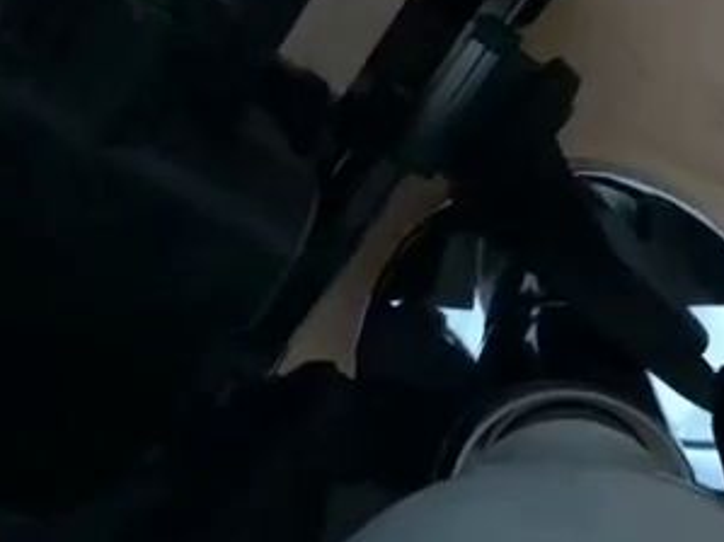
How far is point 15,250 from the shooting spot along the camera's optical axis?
67 millimetres

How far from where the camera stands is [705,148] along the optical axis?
175mm

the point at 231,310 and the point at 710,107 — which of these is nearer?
the point at 231,310

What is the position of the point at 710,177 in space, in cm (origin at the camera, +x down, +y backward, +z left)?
(-2.2, -17.6, -8.2)

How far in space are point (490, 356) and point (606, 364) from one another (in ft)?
0.074

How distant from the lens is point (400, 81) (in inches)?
4.28

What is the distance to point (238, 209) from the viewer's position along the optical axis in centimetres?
6.8

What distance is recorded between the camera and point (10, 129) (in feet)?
0.209

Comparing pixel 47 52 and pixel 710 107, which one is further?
pixel 710 107

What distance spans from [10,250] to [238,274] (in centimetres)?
1.8

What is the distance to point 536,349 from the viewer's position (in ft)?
0.497

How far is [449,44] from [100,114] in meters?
0.055

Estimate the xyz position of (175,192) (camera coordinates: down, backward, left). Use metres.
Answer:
(-0.006, -0.066, 0.015)

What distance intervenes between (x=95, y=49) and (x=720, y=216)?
15.4 centimetres

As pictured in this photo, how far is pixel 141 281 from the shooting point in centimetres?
6.9

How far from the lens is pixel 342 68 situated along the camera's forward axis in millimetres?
193

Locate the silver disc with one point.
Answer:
(710, 306)

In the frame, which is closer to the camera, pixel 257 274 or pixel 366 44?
pixel 257 274
